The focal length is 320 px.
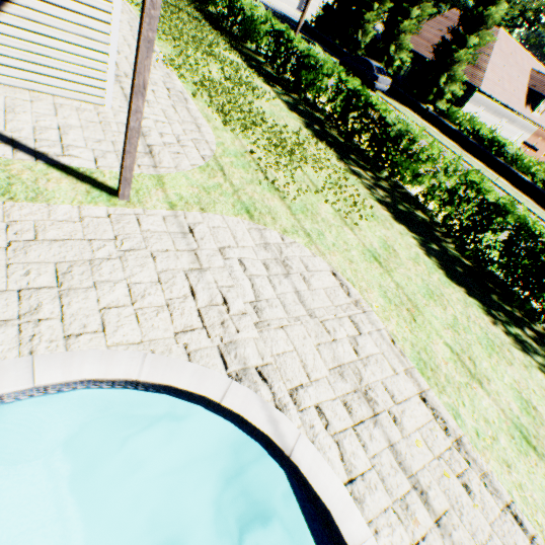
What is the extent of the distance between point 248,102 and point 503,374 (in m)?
10.4

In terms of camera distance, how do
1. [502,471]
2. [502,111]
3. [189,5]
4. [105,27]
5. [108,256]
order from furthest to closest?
[502,111], [189,5], [105,27], [502,471], [108,256]

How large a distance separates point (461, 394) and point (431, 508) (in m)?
2.16

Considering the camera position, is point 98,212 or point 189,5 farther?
point 189,5

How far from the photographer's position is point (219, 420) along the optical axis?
12.6ft

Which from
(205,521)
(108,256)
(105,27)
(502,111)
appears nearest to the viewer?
(108,256)

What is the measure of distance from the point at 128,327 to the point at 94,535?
3.32 m

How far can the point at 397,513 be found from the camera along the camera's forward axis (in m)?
3.53

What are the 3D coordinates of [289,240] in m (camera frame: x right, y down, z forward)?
(0.32, -0.62, 6.32)

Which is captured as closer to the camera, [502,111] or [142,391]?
[142,391]

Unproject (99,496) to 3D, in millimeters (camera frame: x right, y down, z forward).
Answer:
(-2617, 3395, 4779)

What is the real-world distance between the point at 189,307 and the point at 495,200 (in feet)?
28.0

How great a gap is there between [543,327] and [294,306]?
742cm

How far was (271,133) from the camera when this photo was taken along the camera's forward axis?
994 centimetres

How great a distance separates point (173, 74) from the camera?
1000 cm

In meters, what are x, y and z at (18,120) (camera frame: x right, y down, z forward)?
(-4.29, -2.57, 5.35)

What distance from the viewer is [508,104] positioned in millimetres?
30321

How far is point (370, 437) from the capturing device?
159 inches

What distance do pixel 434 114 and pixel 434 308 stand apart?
2488 centimetres

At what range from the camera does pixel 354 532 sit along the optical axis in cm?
317

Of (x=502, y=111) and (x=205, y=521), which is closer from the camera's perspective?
(x=205, y=521)

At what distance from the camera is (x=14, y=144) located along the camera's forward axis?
4.91m

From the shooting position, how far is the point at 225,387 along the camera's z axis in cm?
362
